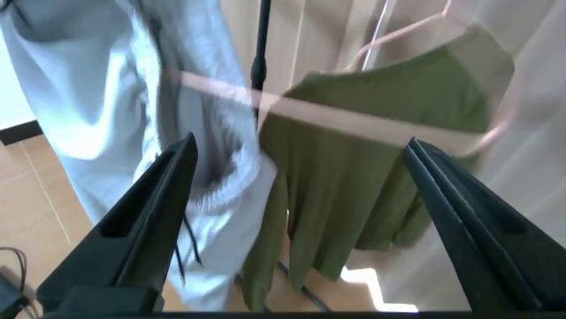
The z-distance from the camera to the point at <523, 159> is 22.2 in.
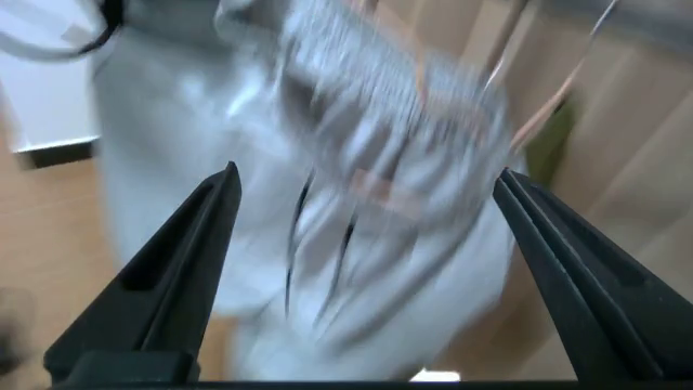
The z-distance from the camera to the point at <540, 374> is 31.1 in.
